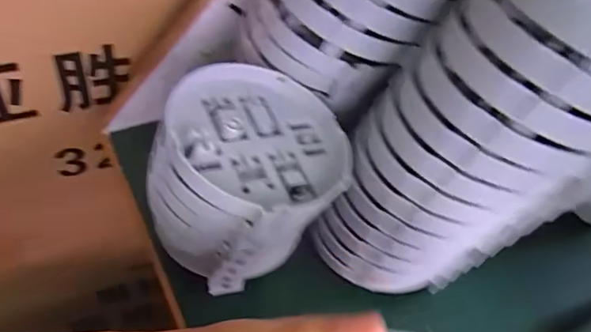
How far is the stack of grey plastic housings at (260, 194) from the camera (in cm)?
31.1
